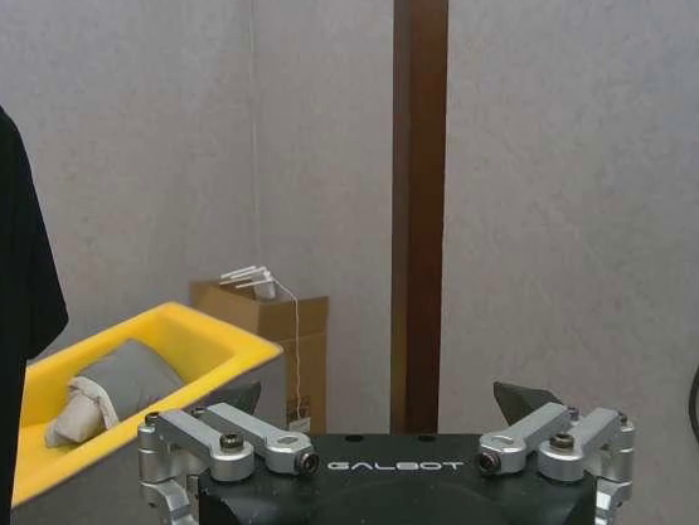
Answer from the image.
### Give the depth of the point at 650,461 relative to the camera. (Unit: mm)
976 mm.

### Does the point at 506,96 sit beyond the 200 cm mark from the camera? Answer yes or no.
No.

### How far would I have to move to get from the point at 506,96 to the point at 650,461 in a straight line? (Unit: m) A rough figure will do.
0.83 m.

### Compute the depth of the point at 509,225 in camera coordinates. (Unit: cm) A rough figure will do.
111 cm.

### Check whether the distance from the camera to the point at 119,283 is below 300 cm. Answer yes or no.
Yes.

